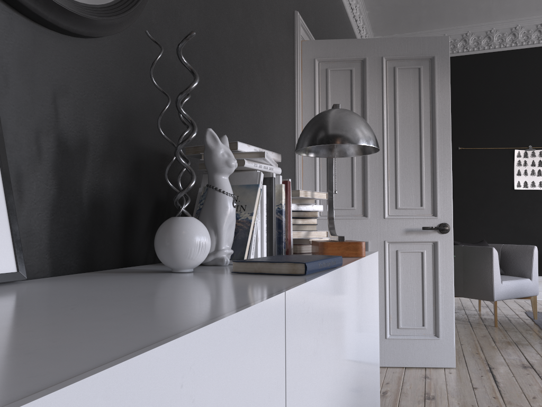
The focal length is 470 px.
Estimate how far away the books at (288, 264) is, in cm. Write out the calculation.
Opposite edges: (232, 264), (342, 264)
Real span: about 28.0 cm
Apparent span = 342 - 232 = 110 px
Distance from the camera = focal length * real span / apparent span = 470 * 28.0 / 110 = 119.6 cm
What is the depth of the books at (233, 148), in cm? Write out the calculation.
Opposite edges: (185, 148), (280, 155)
Real span: about 34.9 cm
Apparent span = sqrt((280 - 185)^2 + (155 - 148)^2) = 95 px
Distance from the camera = focal length * real span / apparent span = 470 * 34.9 / 95 = 172.7 cm
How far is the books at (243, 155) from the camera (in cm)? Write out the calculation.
Opposite edges: (199, 155), (273, 159)
Real span: about 26.8 cm
Apparent span = sqrt((273 - 199)^2 + (159 - 155)^2) = 74 px
Distance from the camera = focal length * real span / apparent span = 470 * 26.8 / 74 = 170.2 cm
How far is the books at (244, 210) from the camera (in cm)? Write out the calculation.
Opposite edges: (246, 171), (246, 259)
Real span: about 29.2 cm
Apparent span = 259 - 171 = 88 px
Distance from the camera = focal length * real span / apparent span = 470 * 29.2 / 88 = 156.0 cm
